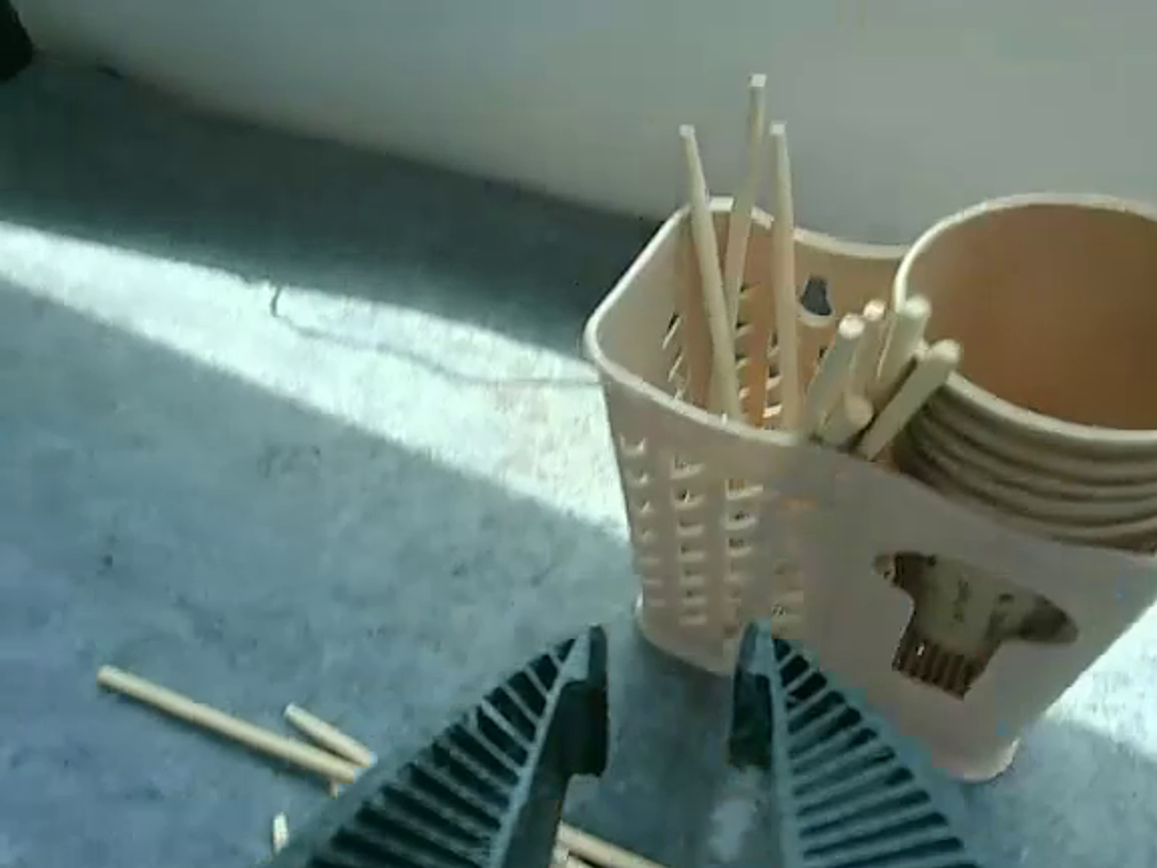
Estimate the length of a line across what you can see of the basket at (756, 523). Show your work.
True span ≈ 13.5 cm
Opposite edges: (601, 375), (1119, 633)
Span in pixels = √((1119 − 601)² + (633 − 375)²) = 579 px
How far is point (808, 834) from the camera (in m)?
0.088
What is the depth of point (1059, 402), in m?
0.231
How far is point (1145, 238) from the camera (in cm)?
19.8
